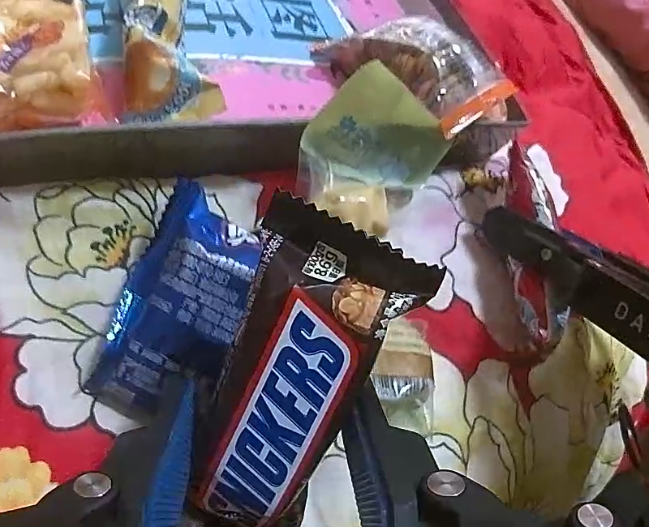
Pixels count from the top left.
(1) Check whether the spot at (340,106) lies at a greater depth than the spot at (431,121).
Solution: no
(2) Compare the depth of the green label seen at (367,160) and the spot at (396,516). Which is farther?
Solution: the green label seen at (367,160)
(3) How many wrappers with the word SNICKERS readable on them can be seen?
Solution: There is one wrapper with that word readable on it.
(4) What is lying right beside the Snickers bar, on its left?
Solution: A shiny blue packet is lying just to the left of the Snickers bar.
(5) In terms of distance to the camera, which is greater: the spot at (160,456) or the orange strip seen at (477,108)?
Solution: the orange strip seen at (477,108)
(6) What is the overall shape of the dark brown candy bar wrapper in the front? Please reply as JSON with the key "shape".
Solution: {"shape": "rectangular"}
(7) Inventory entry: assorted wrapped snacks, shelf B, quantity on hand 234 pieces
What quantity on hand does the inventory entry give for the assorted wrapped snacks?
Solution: The entry gives a quantity on hand of 234 pieces.
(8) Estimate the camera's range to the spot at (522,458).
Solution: 19.2 cm
